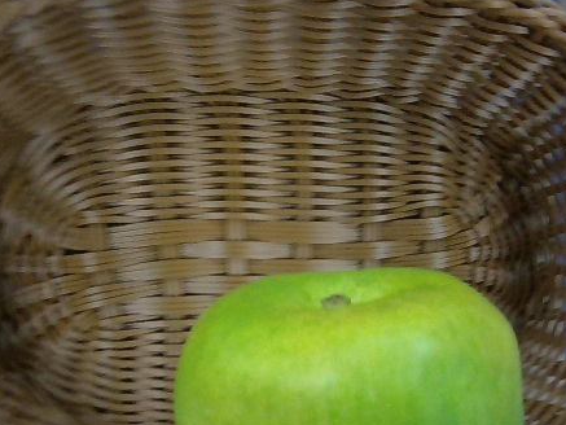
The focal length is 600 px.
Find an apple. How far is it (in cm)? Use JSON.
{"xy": [349, 402], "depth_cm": 12.5}
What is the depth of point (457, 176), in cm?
30.0
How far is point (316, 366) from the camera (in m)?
0.126
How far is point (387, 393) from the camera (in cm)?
12.5
